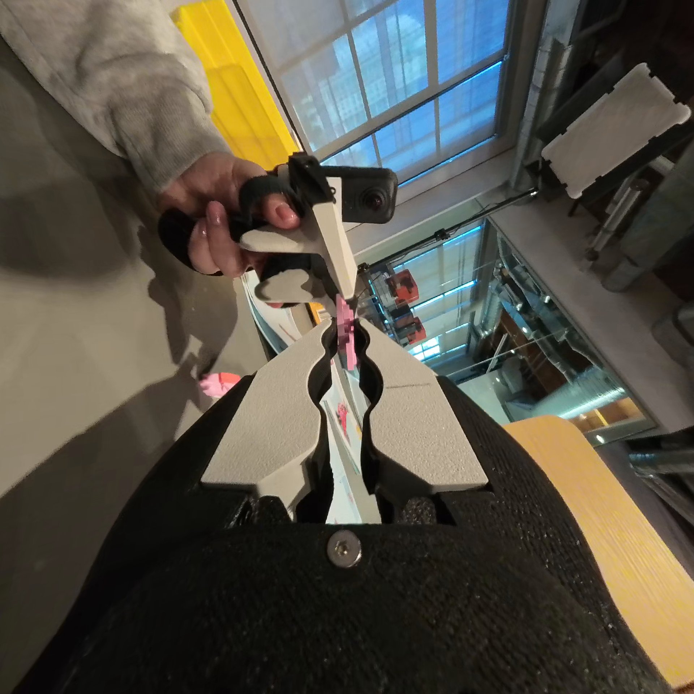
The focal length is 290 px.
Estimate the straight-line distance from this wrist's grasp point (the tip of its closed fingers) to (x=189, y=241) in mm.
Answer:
133

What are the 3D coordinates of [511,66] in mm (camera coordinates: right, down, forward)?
(1530, -2605, 2706)

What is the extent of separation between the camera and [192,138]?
0.670ft

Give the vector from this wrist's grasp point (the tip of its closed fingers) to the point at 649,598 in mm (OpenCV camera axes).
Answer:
(410, 353, 240)

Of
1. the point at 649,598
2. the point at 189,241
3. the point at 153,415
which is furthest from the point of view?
the point at 649,598

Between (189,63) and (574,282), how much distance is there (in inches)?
138.36

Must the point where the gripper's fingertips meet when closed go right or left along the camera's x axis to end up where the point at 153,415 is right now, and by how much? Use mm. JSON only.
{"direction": "left", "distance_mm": 104}

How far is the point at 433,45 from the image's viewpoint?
2489mm

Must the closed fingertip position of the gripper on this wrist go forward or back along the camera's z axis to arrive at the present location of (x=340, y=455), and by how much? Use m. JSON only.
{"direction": "forward", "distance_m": 0.248}

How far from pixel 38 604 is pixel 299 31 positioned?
126.97 inches

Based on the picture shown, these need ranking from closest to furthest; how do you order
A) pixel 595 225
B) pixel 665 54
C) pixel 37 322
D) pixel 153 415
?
1. pixel 37 322
2. pixel 153 415
3. pixel 665 54
4. pixel 595 225

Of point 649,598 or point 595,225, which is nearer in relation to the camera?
point 649,598

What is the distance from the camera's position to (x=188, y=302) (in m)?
0.23

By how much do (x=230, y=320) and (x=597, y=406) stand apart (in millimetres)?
4932

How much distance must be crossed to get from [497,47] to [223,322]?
12.699 ft

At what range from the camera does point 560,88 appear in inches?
89.89

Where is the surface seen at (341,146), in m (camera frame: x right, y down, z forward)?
(-0.061, -2.050, 2.977)

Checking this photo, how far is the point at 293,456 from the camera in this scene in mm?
70

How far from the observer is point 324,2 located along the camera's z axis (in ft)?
6.88

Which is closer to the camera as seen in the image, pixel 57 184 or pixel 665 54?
pixel 57 184

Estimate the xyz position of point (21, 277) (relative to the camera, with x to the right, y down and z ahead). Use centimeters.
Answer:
(-13.9, -3.0, 12.4)

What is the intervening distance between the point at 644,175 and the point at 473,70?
177.1 cm

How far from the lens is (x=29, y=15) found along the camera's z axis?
0.16 meters

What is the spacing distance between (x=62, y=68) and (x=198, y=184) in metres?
0.09

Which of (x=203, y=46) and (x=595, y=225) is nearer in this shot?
(x=203, y=46)

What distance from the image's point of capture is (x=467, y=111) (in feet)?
9.96

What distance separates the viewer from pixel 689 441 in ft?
7.91
